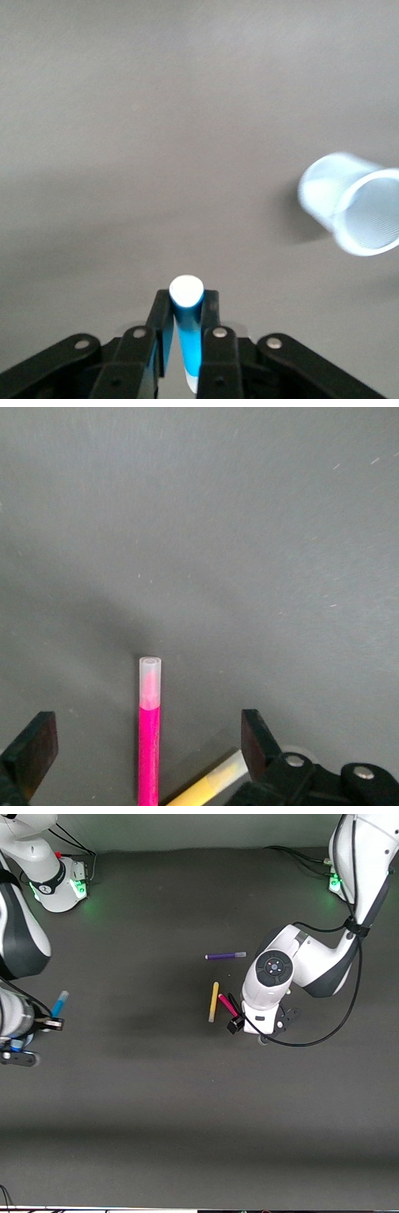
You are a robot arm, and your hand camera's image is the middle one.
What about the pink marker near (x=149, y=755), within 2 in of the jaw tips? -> No
